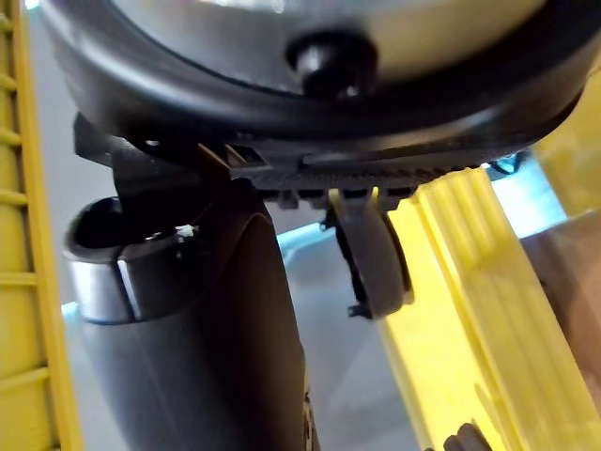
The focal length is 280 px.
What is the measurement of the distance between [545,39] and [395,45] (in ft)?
0.094

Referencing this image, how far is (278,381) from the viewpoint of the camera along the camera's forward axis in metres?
0.071

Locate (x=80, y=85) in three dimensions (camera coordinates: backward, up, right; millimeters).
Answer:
(-55, 28, -44)

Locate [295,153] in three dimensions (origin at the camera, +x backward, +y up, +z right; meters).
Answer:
(-0.062, 0.017, -0.002)

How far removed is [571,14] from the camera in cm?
4.9

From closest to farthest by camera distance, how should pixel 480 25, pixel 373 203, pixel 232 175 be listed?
pixel 480 25, pixel 232 175, pixel 373 203

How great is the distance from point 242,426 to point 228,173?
2.26 inches

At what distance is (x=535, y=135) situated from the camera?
66 mm

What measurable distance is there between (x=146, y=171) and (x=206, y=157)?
1.3 centimetres

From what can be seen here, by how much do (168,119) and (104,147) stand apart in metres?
0.022

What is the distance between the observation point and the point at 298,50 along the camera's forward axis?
0.050 meters

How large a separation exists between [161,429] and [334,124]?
0.069 m

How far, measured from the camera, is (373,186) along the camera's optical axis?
83 millimetres

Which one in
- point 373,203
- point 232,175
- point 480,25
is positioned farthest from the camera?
point 373,203

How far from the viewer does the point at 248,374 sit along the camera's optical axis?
0.201ft

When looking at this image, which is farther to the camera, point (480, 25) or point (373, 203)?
point (373, 203)

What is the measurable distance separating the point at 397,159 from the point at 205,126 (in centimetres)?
4.2

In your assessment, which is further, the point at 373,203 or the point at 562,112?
the point at 373,203

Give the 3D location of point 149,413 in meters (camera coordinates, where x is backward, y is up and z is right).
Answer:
(-0.055, -0.036, -0.031)

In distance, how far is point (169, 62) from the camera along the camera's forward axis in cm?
5.0

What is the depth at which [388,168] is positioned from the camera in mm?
70

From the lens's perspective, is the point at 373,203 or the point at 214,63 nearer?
the point at 214,63

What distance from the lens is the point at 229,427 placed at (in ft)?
0.195
